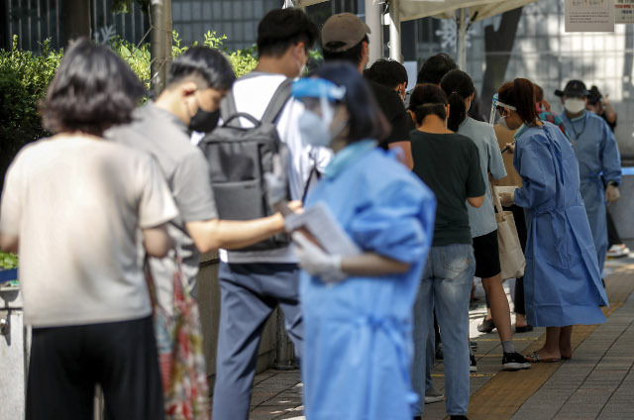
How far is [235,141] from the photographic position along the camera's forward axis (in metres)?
8.66

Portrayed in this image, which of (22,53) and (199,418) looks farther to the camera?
(22,53)

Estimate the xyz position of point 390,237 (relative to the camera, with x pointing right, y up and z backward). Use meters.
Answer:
(0.21, -0.08, -6.80)

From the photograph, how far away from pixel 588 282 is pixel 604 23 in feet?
27.1

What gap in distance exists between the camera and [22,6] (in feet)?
110

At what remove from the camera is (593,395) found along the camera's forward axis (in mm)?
13414

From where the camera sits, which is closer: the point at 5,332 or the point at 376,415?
the point at 376,415

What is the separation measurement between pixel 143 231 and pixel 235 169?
165cm

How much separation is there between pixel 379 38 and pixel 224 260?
830cm

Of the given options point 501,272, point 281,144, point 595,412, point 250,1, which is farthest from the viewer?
point 250,1

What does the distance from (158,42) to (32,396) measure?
18.8 ft

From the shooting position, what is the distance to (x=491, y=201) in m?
14.5

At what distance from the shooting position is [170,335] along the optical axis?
7.45 m

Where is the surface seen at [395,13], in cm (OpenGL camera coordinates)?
(63, 156, -1861)

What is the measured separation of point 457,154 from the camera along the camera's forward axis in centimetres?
1173

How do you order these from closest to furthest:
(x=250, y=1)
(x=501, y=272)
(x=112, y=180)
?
(x=112, y=180)
(x=501, y=272)
(x=250, y=1)

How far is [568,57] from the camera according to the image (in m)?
32.1

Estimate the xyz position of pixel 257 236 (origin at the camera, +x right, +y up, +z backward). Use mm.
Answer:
(-214, -94, -8367)

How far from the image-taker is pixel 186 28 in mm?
33531

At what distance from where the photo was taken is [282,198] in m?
7.86

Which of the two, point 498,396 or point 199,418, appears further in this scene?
point 498,396

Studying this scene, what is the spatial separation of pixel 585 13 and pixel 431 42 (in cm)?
869

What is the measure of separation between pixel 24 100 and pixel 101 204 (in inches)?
402
